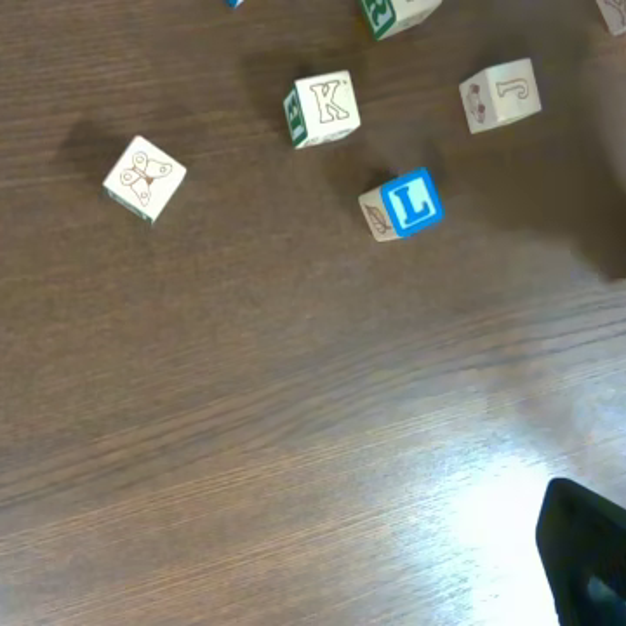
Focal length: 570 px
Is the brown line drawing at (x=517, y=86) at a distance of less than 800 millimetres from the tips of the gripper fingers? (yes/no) Yes
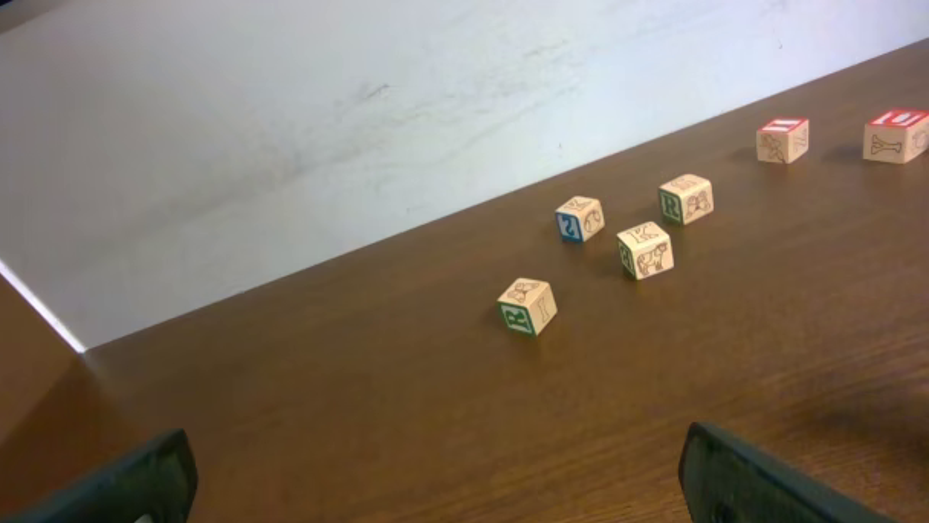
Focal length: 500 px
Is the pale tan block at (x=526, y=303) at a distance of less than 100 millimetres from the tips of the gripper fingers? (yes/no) No
